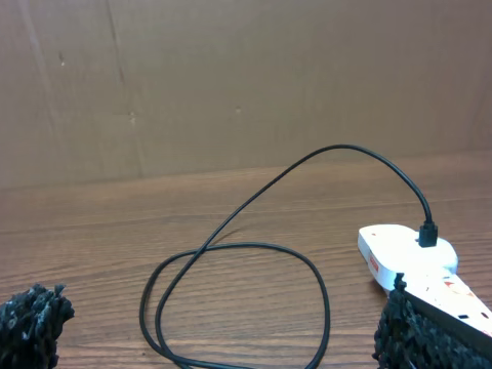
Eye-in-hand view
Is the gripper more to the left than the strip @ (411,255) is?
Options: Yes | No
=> Yes
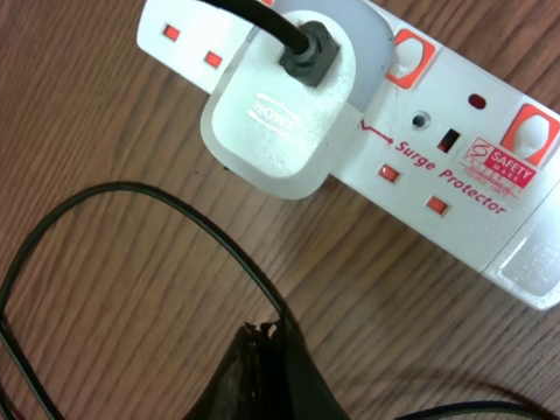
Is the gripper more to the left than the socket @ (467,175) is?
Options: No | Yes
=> Yes
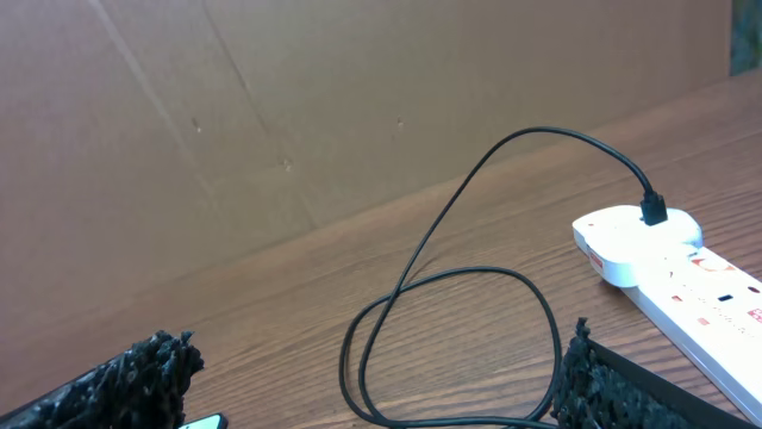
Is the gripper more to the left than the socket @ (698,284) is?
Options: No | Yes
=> Yes
